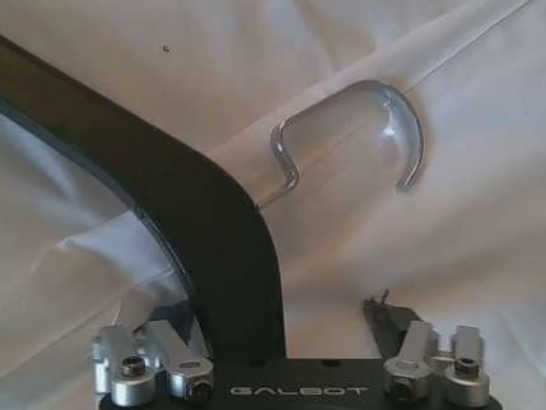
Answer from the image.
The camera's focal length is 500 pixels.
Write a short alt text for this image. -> A dark hanger with a silver hook on creased white cloth, seen from above a robot gripper.
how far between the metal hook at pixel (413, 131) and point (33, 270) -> 177 mm
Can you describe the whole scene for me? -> A dark clothes hanger with a shiny metal hook lies on wrinkled, pale fabric. At the bottom edge is a black gripper with silver linkages and the word GALBOT on it. The hanger's arm runs off the left side of the view.
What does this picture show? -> It shows part of a black clothes hanger with a curved metal hook resting on light-coloured cloth, with a gripper at the bottom of the frame.
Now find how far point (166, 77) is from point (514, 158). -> 169 mm
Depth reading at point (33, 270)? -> 185 mm
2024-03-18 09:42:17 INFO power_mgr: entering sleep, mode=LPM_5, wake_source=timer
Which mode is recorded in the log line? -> LPM_5
